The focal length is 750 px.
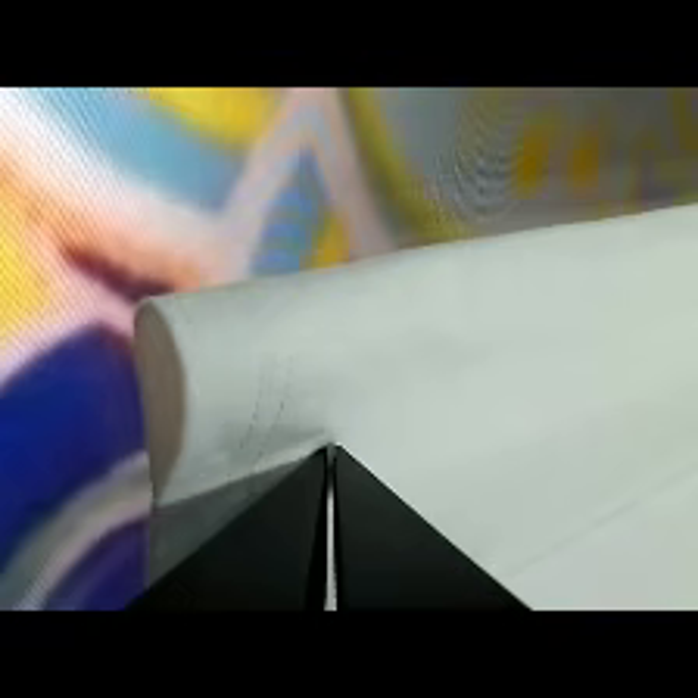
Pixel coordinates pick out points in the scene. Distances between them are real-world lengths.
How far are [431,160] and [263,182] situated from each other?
0.136ft

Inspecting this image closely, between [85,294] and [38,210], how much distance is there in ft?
0.050

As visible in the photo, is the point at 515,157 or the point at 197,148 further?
the point at 515,157

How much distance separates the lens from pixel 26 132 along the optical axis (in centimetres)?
11.1

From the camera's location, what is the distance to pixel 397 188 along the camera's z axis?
153 millimetres

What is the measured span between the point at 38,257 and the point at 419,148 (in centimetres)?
7.9

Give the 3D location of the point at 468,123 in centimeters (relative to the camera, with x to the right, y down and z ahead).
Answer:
(3.1, -5.1, 16.1)

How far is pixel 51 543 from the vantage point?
0.132 meters

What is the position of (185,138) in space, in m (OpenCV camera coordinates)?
(-0.023, -0.037, 0.124)

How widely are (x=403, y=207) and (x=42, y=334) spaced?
0.251 feet

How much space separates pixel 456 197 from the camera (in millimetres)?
164

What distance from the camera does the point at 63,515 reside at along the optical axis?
0.131 meters

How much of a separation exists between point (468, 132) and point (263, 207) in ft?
0.177

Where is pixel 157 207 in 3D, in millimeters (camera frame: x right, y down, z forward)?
(-28, -26, 125)

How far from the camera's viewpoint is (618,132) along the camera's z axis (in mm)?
191

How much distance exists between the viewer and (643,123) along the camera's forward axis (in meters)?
0.196

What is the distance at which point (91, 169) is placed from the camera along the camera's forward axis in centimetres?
11.7

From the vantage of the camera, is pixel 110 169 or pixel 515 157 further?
pixel 515 157

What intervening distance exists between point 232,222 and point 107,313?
0.027 meters

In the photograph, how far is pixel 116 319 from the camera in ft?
0.415
